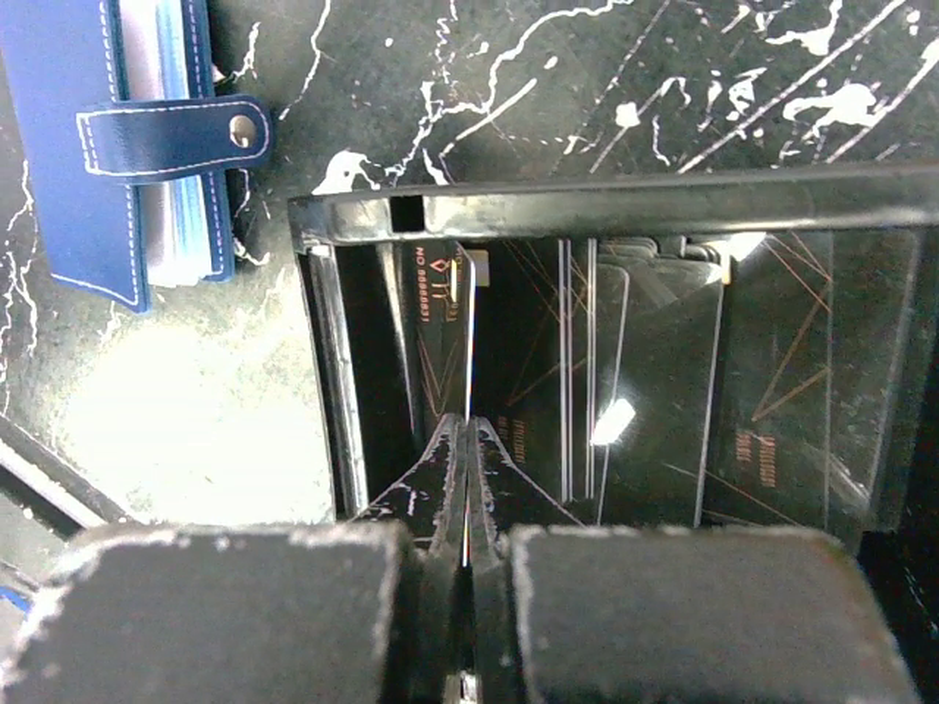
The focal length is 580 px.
Q1. how much left or right till im lined up with the card holder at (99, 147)
In m, please.
A1. 0.109 m left.

Q2. how far ahead along the gripper direction is the card holder
In m, please.
A2. 0.074 m.

